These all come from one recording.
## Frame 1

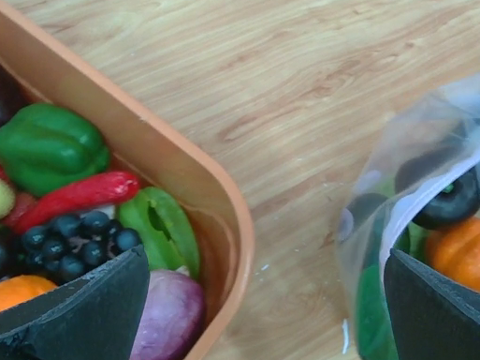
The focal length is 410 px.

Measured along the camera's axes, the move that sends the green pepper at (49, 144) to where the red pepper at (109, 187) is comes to 2.1 in right, 1.3 in down and 0.5 in back.
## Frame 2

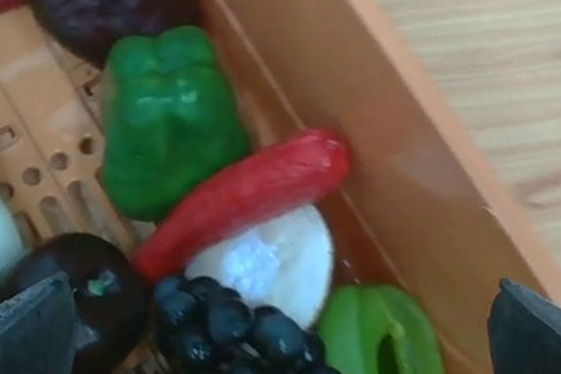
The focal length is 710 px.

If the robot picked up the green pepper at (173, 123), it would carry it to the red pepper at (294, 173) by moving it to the right in the frame.
